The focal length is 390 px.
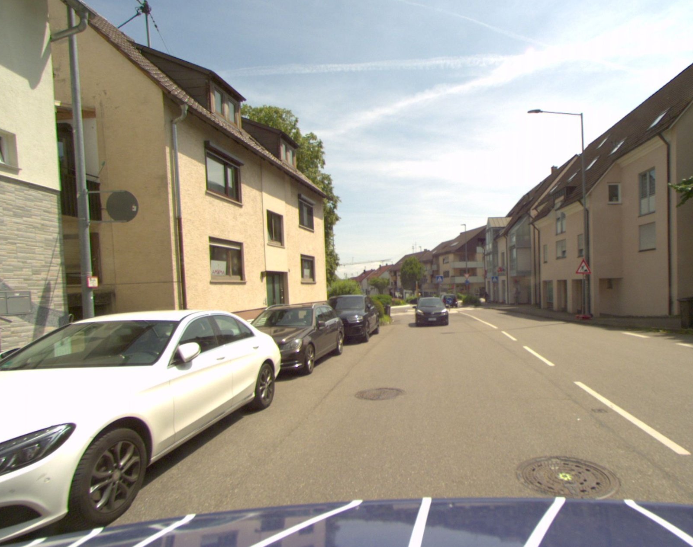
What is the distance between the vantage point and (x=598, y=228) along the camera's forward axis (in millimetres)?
20021

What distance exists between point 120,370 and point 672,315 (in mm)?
20360

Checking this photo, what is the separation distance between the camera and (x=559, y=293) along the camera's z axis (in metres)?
25.5

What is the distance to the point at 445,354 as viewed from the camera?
10601 millimetres

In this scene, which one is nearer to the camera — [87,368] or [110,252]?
[87,368]

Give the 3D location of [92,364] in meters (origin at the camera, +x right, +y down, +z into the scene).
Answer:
(-2.79, 1.06, 5.15)

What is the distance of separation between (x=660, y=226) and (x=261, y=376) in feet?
64.6

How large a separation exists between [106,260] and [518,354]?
36.7 feet

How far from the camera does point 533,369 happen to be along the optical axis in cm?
772

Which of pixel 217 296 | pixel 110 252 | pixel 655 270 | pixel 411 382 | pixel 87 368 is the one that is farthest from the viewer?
pixel 655 270

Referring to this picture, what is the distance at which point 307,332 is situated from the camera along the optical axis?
29.4ft

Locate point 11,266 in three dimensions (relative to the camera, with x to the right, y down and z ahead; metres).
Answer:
(-5.14, -0.06, 7.56)

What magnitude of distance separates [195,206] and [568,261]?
21729 millimetres

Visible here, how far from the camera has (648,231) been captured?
17521mm

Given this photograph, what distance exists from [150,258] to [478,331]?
11908mm

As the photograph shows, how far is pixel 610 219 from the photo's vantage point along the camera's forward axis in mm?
19937

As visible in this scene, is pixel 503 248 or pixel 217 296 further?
pixel 503 248

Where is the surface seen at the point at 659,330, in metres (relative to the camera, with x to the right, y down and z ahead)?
(10.98, 1.95, 11.79)

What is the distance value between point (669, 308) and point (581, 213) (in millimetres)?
7930

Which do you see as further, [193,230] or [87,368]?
[193,230]

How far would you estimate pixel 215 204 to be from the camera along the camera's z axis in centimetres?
1358

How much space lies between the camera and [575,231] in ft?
73.4

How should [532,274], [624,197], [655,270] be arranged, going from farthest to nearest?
[532,274], [624,197], [655,270]
